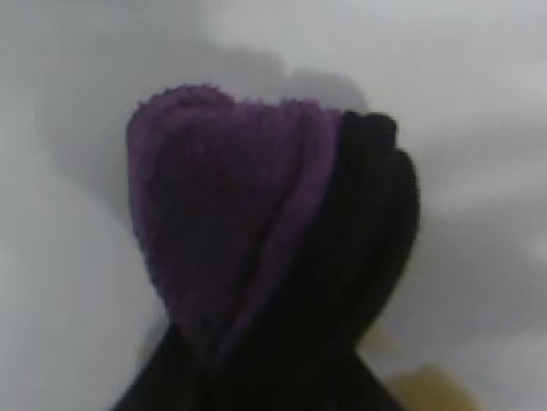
**Would you say the spot at (199, 54) or the spot at (360, 223) is farther from the camera?**
the spot at (199, 54)

**How far into the scene is the spot at (48, 351), counting from the camera (cm)? Spell it out.**
fifteen centimetres

**What depth does the camera see the spot at (14, 208) at (cm)? Spell it out.**
fifteen centimetres

**Estimate the real-world distance between the spot at (360, 223) and the spot at (91, 351). Give it in cm. Spell it out.**
seven centimetres

**What is the distance between the spot at (48, 351) and the spot at (100, 190), measured point to point (cm)? Spell it out.**
three centimetres

**Can you measure the spot at (199, 54) to the spot at (408, 8) (cm)? Spell it out.**
four centimetres

**Of the spot at (91, 351) and the spot at (408, 8), which sits deeper in the scene?**
the spot at (91, 351)

